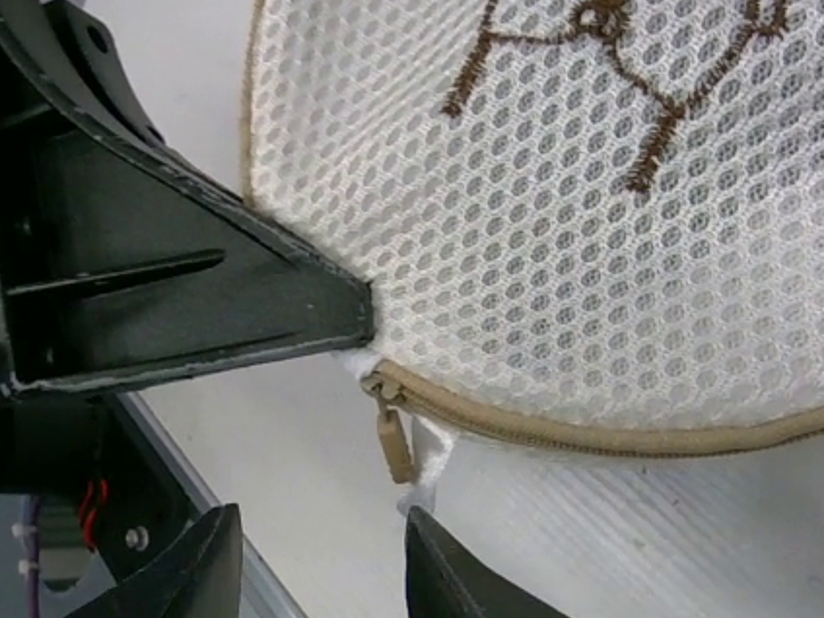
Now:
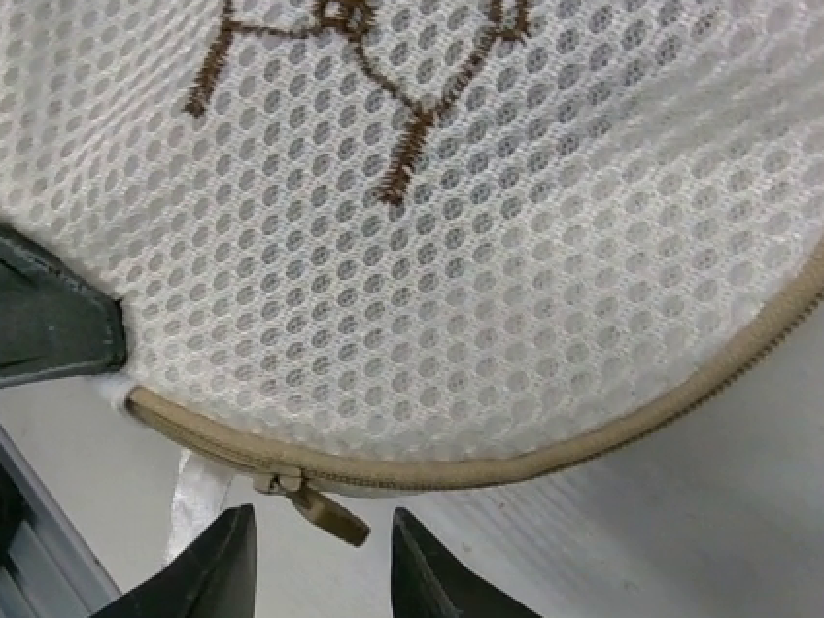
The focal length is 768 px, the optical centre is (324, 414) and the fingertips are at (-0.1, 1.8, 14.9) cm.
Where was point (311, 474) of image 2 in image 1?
[549, 445]
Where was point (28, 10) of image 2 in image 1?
[299, 33]
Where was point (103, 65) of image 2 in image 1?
[361, 77]
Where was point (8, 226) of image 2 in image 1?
[272, 218]
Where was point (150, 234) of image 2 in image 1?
[402, 223]
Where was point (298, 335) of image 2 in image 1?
[542, 312]
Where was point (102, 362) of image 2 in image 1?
[354, 336]
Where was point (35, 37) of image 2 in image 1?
[304, 55]
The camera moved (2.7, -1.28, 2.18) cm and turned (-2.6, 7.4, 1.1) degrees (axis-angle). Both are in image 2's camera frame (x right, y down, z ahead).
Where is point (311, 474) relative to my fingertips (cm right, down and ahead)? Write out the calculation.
Same point in image 1: (549, 445)
Lens distortion: small
Without the rotation = (549, 445) rotated by (2.6, -7.4, -1.1) degrees = (445, 406)
Disparity in x = 445 - 311 = 134 px
Pixels from centre = 445 - 324 = 121 px
Depth = (focal length * move right - pixels from centre * move ahead) / disparity = (768 * 2.7 - 121 * 2.18) / 134 = (2073.6 - 263.78) / 134 = 1809.82 / 134 = 13.5 cm
Right of the camera = (x - centre x) * depth / focal length = (311 - 324) * 13.5 / 768 = -0.2 cm
Down from the camera = (y - centre y) * depth / focal length = (474 - 414) * 13.5 / 768 = 1.1 cm
Offset = (right, down, depth) - fingertips = (-0.2, 1.1, 13.5) - (-0.1, 1.8, 14.9) = (-0.1, -0.7, -1.4) cm
If I closed now, would that point be between the fingertips? maybe
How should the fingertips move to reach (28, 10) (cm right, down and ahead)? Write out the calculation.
Same point in image 1: (299, 33)
Lens distortion: small
Without the rotation = (299, 33) rotated by (2.6, -7.4, -1.1) degrees = (189, -15)
Disparity in x = 189 - 28 = 161 px
Pixels from centre = 189 - 324 = -135 px
Depth = (focal length * move right - pixels from centre * move ahead) / disparity = (768 * 2.7 - (-135) * 2.18) / 161 = (2073.6 - (-294.3)) / 161 = 2367.9 / 161 = 14.7 cm
Right of the camera ~ -5.8 cm
Down from the camera ~ -7.9 cm
Offset = (right, down, depth) - fingertips = (-5.8, -7.9, 14.7) - (-0.1, 1.8, 14.9) = (-5.7, -9.7, -0.2) cm
If I closed now, would that point be between the fingertips? no
